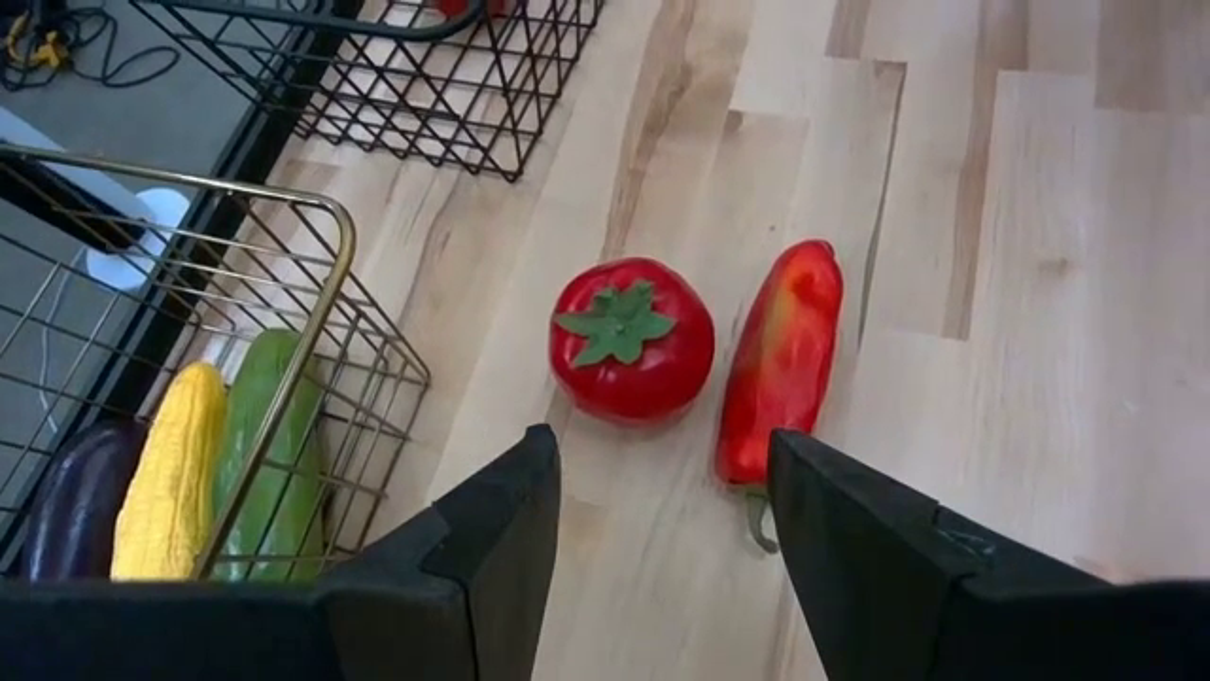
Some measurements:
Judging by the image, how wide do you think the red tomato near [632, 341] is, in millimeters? I'd put it at 64 mm.
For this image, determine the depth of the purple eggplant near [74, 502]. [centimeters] 27.3 cm.
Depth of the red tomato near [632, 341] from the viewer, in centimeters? Depth: 22.6 cm.
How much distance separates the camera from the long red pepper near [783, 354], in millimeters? Maybe 245 mm.
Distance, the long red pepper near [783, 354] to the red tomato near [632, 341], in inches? The distance is about 2.5 in.
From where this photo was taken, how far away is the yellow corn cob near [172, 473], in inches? It's about 10.7 in away.
